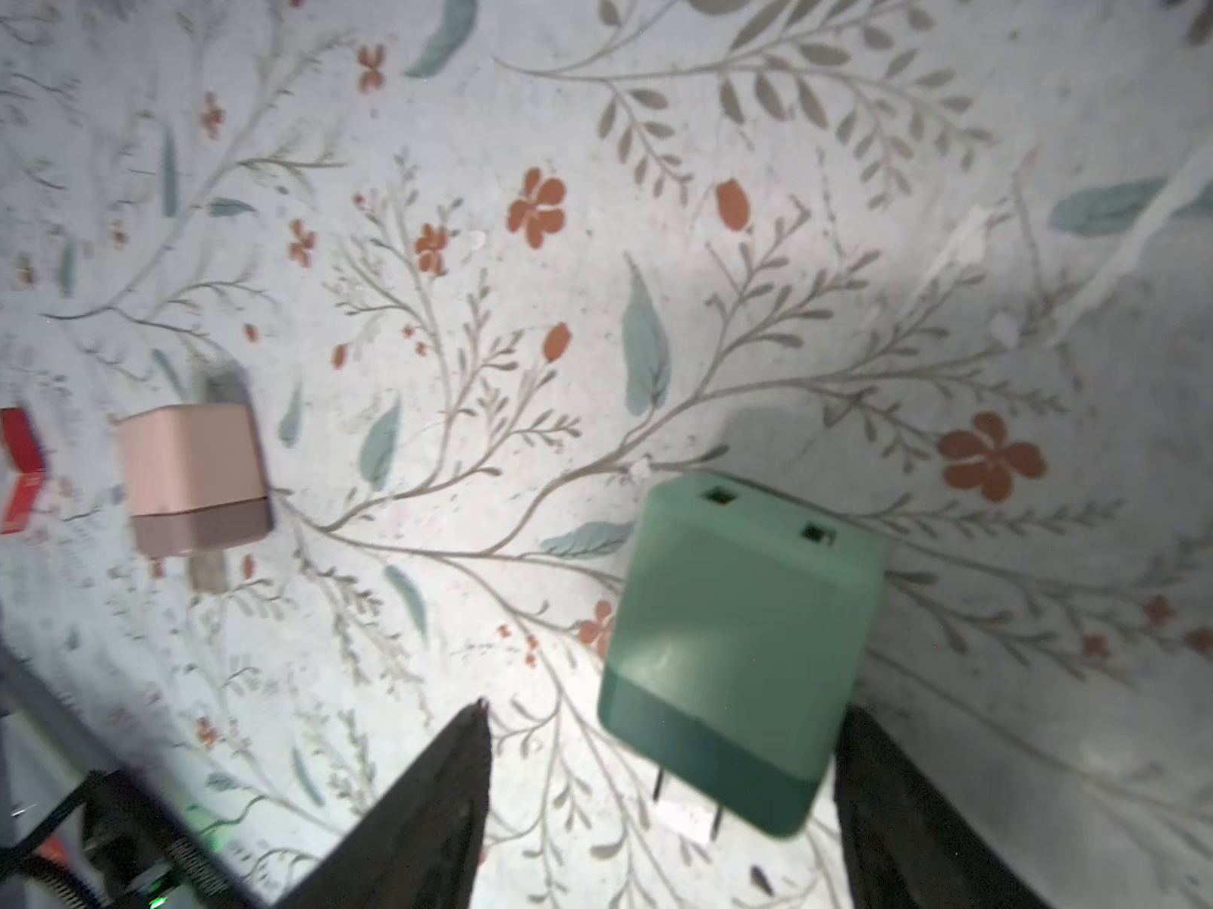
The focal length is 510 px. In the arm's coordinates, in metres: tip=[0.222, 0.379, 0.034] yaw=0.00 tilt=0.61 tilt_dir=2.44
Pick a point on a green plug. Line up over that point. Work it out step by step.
Green plug: at (737, 629)
Spot straight below the gripper: (656, 733)
Offset right in the picture ≈ 0.017 m
Offset up in the picture ≈ 0.024 m
Picture right, in the arm's axes = (cos(yaw), sin(yaw)) = (cos(0.00), sin(0.00)) = (1.000, 0.000)
Picture up, in the arm's axes = (-sin(yaw), cos(yaw)) = (0.000, 1.000)
Move = offset right × picture right + offset up × picture up = 0.017 × (1.000, 0.000) + 0.024 × (0.000, 1.000) = (0.017, 0.024) m
Goal = tip + move = (0.222, 0.379) + (0.017, 0.024) = (0.239, 0.403) m
Length of the move = √(0.017² + 0.024²) = 0.029 m
Lined up before the move (within 0.02 m)? 0.029 ≥ 0.02, so no
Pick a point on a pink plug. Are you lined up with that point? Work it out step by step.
Pink plug: at (189, 472)
Spot straight below the gripper: (656, 733)
Offset right in the picture ≈ -0.169 m
Offset up in the picture ≈ 0.035 m
Picture right, in the arm's axes = (cos(yaw), sin(yaw)) = (cos(0.00), sin(0.00)) = (1.000, 0.000)
Picture up, in the arm's axes = (-sin(yaw), cos(yaw)) = (0.000, 1.000)
Move = offset right × picture right + offset up × picture up = -0.169 × (1.000, 0.000) + 0.035 × (0.000, 1.000) = (-0.169, 0.035) m
Goal = tip + move = (0.222, 0.379) + (-0.169, 0.035) = (0.053, 0.414) m
Length of the move = √((-0.169)² + 0.035²) = 0.173 m
Lined up (within 0.02 m)? 0.173 ≥ 0.02, so no
